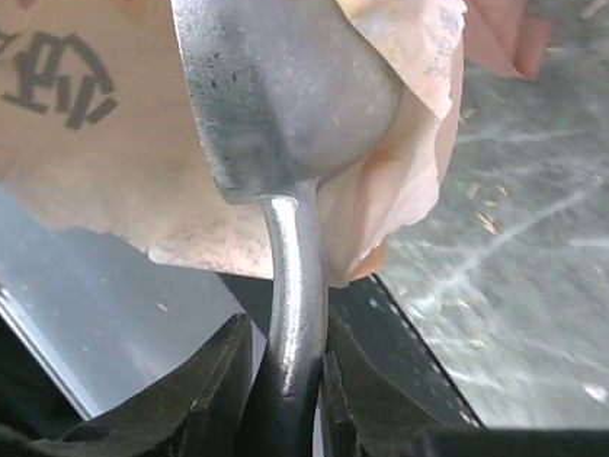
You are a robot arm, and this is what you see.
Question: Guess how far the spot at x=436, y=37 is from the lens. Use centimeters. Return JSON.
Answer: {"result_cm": 10.5}

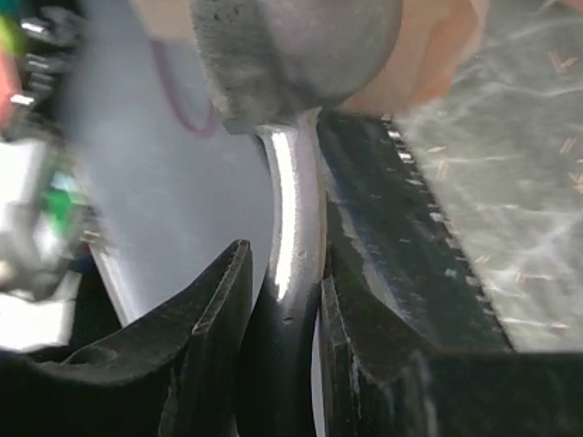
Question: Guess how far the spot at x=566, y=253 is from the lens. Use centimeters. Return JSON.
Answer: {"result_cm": 25.2}

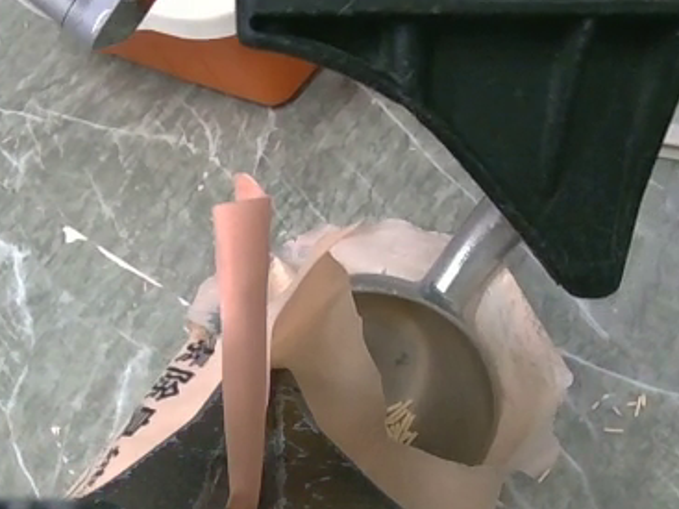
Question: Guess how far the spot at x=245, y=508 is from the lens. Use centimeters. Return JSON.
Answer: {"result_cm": 8.0}

